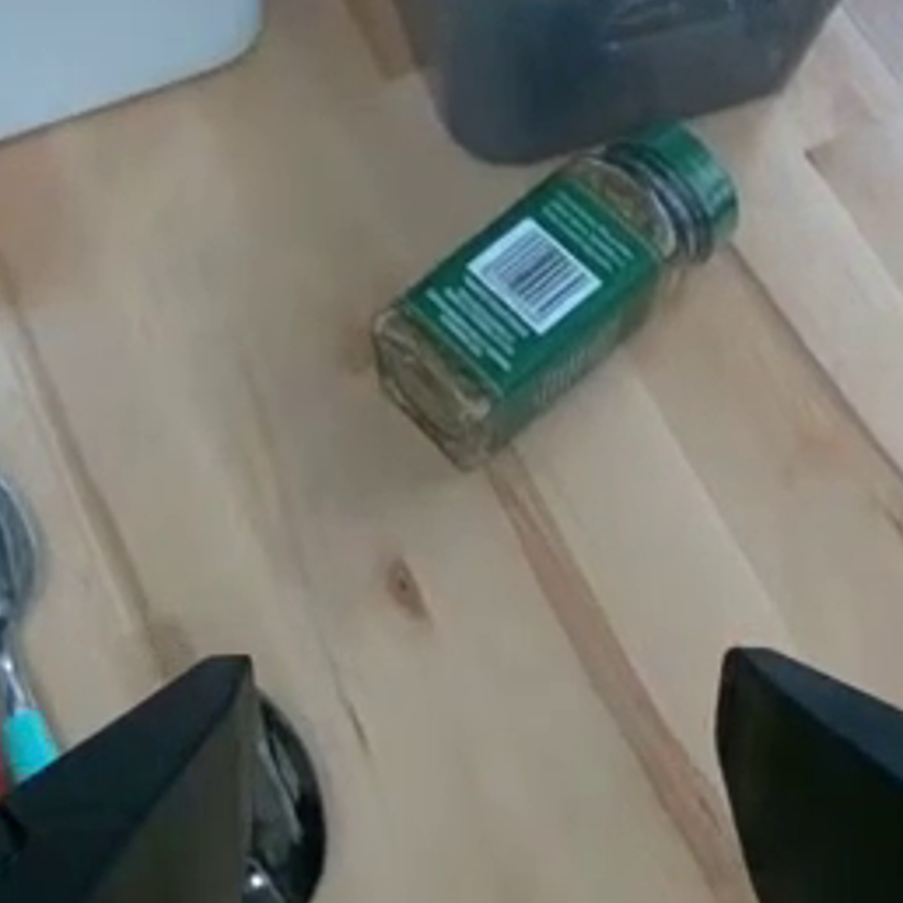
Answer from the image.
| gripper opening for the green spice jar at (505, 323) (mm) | 46 |
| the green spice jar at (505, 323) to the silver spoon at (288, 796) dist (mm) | 135 |
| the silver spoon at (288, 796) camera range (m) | 0.288 |
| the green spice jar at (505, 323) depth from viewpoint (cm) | 30.4 |
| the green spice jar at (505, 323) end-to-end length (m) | 0.112 |
